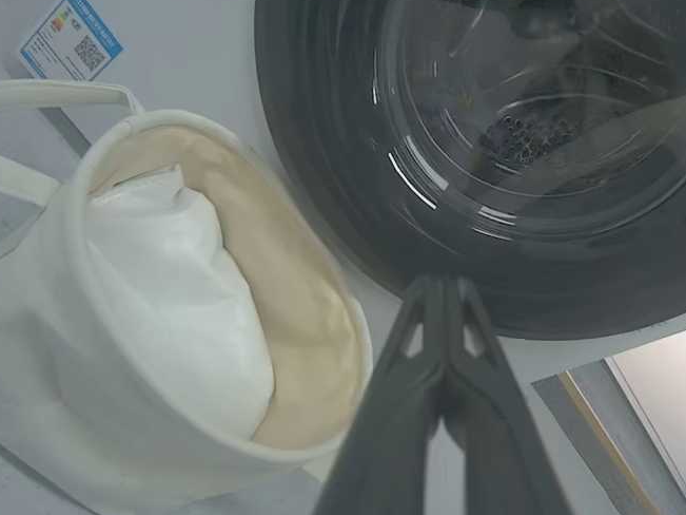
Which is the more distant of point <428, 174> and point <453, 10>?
Point <428, 174>
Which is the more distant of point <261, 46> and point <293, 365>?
Point <293, 365>
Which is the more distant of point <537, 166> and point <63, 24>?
Point <63, 24>
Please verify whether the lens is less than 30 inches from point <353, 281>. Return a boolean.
True
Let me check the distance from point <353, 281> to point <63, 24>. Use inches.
Around 15.3 inches
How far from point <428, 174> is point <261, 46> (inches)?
Around 7.4 inches
